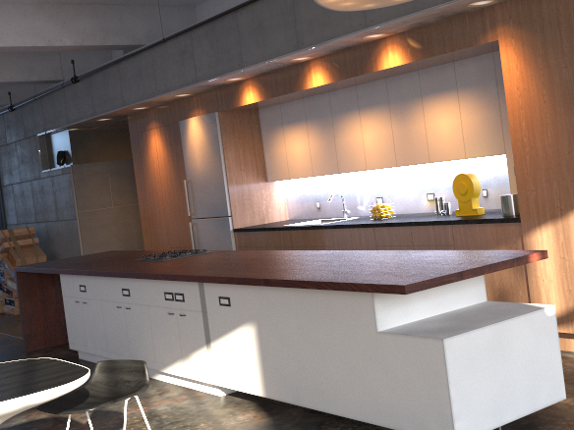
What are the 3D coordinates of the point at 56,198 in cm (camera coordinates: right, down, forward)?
(-354, -26, 1381)

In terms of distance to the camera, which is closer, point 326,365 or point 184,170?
point 326,365

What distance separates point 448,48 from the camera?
7.05 meters

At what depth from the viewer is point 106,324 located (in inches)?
326

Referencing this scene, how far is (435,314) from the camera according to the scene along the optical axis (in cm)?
516

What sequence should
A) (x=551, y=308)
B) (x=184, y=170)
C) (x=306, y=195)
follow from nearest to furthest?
(x=551, y=308) → (x=306, y=195) → (x=184, y=170)

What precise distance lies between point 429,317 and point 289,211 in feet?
18.8

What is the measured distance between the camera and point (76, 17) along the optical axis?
10701mm

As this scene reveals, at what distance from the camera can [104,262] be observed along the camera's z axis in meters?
8.87

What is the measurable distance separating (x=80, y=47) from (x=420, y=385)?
24.9 ft

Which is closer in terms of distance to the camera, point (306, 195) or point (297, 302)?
point (297, 302)

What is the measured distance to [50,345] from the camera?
10.2 m

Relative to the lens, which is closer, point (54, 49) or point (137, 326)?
point (137, 326)

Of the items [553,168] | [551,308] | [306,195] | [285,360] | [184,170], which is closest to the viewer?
[551,308]

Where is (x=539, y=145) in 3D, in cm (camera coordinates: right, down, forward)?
(189, -52, 639)

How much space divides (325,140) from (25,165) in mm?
7121

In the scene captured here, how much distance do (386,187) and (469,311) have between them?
4.13 m

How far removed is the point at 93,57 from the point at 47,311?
5126 millimetres

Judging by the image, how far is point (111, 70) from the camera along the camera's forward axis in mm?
11485

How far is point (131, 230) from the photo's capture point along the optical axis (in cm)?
1362

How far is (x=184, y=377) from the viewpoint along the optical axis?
707 centimetres

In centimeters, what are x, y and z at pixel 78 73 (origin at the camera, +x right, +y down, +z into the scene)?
(-322, -220, 1371)

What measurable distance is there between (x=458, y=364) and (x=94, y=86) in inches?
340
